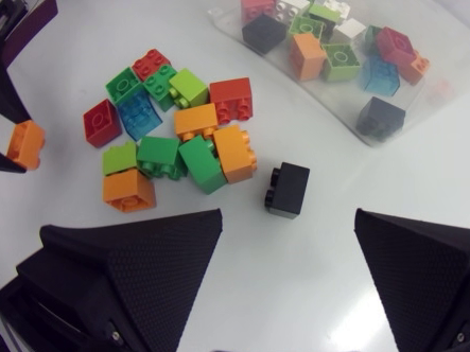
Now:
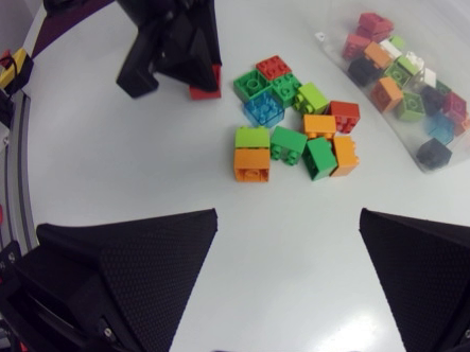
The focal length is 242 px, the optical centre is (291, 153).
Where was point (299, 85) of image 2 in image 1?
[173, 76]
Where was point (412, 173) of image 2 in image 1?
[355, 151]
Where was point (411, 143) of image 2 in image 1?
[345, 111]
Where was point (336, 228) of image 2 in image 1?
[251, 253]
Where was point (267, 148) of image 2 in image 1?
[135, 168]
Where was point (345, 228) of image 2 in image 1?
[263, 251]
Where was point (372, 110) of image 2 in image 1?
[284, 80]
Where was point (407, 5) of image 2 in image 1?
out of view
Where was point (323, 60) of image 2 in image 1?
[216, 38]
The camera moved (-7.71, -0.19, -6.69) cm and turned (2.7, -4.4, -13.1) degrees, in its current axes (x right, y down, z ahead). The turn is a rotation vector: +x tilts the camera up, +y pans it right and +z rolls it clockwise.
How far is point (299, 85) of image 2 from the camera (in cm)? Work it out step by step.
Match in image 1: (173, 76)
Lens distortion: too large to triangulate
Depth ≈ 26.3 cm
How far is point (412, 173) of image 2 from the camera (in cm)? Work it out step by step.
Match in image 1: (355, 151)
Lens distortion: too large to triangulate
Depth ≈ 26.1 cm
